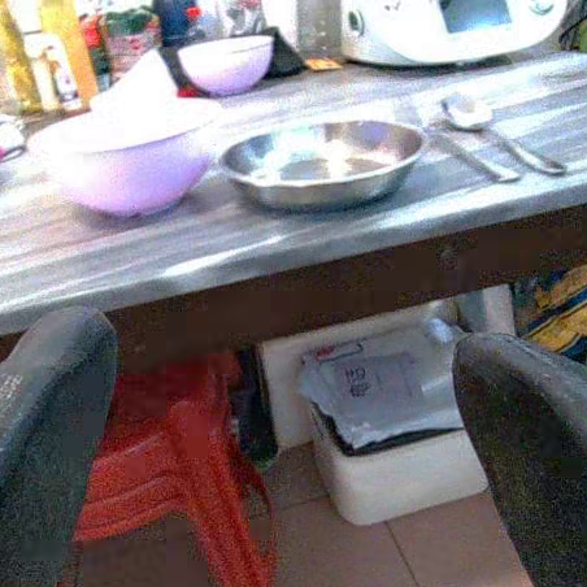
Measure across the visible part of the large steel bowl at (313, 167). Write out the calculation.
True size: about 13.2 cm
Edges: (227, 175), (417, 158)
Size in the image = sqrt((417 - 227)^2 + (175 - 158)^2) = 191 px
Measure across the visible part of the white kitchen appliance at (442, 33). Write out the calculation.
True size: about 29.0 cm
Edges: (342, 33), (552, 33)
Size in the image = 552 - 342 = 210 px
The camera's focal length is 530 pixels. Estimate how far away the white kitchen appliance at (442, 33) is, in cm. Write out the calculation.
Depth = focal length * true size / size in the image = 530 * 29.0 / 210 = 73.2 cm
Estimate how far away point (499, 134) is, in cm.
46.4
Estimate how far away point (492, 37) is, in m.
0.70
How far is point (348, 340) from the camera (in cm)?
97.5
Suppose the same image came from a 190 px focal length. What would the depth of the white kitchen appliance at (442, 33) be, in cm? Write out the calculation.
Depth = focal length * true size / size in the image = 190 * 29.0 / 210 = 26.2 cm
